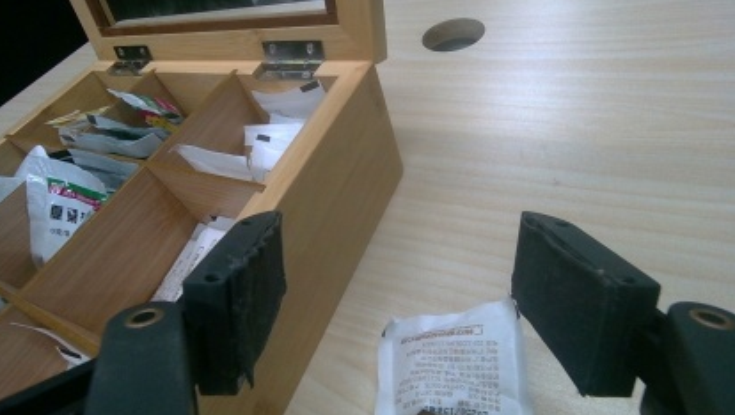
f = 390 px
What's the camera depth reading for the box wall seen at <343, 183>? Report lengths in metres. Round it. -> 0.17 metres.
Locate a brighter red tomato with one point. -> No brighter red tomato in this image.
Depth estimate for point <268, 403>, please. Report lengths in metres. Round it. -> 0.15 metres.
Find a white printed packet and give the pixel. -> <453, 360>
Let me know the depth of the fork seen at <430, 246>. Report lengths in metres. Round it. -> No fork visible.
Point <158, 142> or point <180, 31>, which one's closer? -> Point <158, 142>.
